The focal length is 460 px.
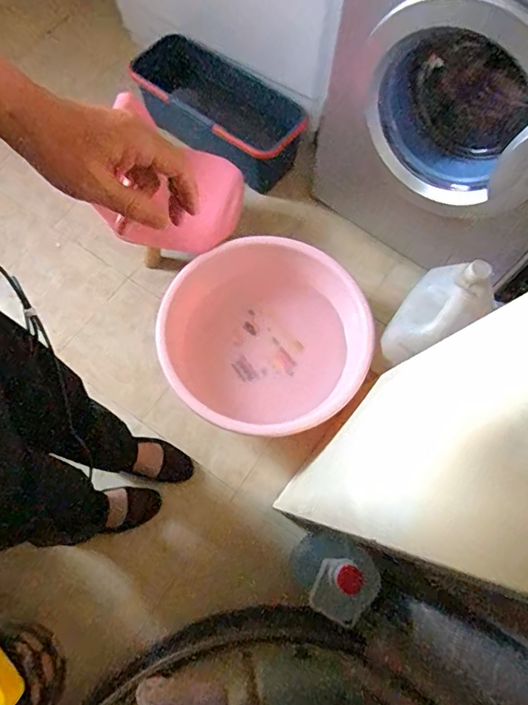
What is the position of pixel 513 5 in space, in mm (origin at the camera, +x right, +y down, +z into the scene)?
(379, -525, 716)

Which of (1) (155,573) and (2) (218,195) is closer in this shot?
(1) (155,573)

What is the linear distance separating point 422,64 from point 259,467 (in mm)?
919

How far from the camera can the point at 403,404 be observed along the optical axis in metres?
0.88

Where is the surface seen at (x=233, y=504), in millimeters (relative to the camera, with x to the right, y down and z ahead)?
(-71, 362, 1092)

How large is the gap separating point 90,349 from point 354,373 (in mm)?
687

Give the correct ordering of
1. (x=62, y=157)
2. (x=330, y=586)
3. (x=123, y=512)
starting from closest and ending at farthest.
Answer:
(x=62, y=157)
(x=330, y=586)
(x=123, y=512)

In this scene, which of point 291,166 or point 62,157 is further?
point 291,166

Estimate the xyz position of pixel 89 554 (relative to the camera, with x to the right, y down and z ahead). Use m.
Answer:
(-0.398, 0.461, 1.042)

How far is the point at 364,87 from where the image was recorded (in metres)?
1.04

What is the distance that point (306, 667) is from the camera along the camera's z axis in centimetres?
88.6

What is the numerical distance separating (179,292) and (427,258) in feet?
2.21

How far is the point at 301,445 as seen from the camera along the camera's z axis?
1.15 m

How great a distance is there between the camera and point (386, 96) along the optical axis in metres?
1.01

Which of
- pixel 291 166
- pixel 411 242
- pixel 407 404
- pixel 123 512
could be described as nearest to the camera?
pixel 407 404

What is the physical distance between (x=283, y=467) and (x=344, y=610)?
15.50 inches

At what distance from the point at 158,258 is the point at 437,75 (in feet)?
2.61

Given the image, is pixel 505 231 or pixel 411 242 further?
pixel 411 242

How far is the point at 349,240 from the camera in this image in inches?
54.11

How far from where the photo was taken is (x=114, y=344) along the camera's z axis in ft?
4.05

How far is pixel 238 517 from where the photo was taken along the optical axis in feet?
3.55

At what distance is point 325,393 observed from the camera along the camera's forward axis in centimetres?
116.1

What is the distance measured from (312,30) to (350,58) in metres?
0.14
